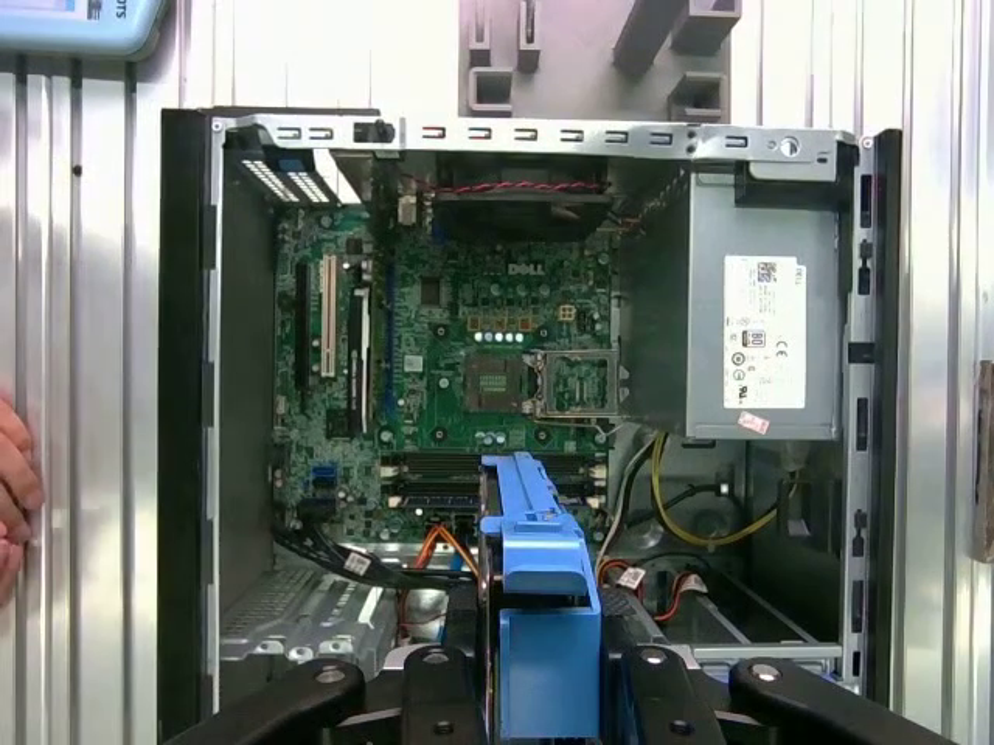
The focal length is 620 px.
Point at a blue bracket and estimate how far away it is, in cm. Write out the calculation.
Position in the image: (550, 640)
Edges: (505, 600), (596, 592)
Size in the image = √((596 - 505)² + (600 - 592)²) = 91 px
True size ≈ 2.0 cm
Depth = focal length × true size / size in the image = 620 × 2.0 / 91 = 13.6 cm
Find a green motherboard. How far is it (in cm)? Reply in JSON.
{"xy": [420, 342], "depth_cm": 45.0}
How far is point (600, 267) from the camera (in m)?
0.452
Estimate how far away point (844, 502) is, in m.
0.310
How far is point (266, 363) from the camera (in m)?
0.429
